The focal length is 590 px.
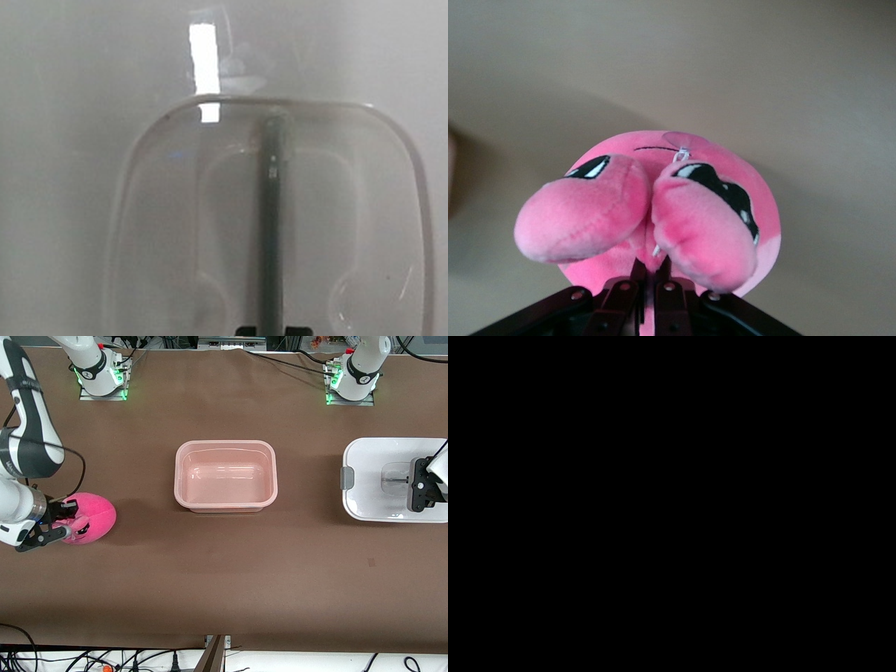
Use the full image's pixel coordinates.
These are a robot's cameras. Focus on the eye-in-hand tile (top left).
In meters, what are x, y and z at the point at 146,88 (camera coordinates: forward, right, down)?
(0.180, -0.023, -0.024)

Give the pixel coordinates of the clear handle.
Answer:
[270,225]

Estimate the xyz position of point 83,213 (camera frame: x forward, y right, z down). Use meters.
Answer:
(0.183, -0.041, 0.013)

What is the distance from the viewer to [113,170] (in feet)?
0.599

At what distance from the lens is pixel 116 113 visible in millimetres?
181

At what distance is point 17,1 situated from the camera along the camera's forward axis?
0.173 metres

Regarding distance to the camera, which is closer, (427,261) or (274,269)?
(274,269)

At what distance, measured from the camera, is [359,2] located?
18.0cm

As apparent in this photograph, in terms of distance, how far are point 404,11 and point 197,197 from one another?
0.087 m

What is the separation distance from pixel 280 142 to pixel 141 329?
0.229 ft

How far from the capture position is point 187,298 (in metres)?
0.185

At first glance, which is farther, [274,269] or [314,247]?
[314,247]

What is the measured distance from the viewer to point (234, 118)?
0.182 metres

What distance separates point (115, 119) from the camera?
181mm

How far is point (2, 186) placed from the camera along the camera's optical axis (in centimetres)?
17.7

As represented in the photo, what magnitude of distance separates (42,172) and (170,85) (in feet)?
0.146

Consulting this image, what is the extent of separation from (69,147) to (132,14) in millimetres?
43
